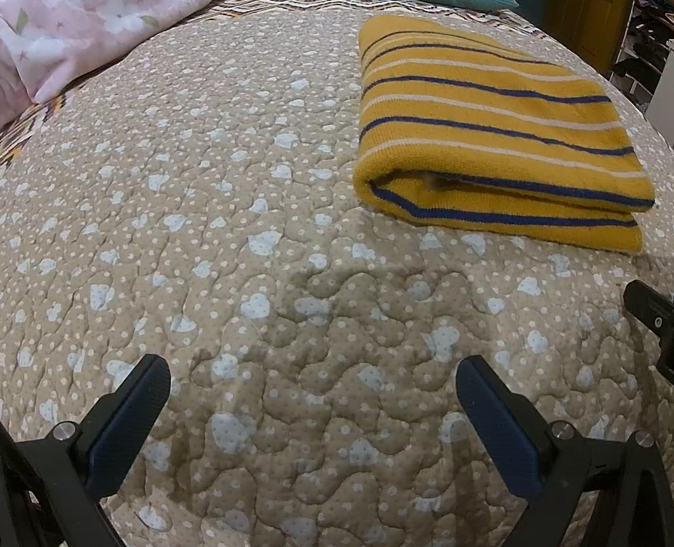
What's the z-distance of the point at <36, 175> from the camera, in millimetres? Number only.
213
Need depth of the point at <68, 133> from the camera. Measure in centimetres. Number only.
24.7
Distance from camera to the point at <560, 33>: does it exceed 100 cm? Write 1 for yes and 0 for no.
1
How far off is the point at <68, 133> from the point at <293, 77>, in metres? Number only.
0.246
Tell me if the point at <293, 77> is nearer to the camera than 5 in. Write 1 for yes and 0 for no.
0
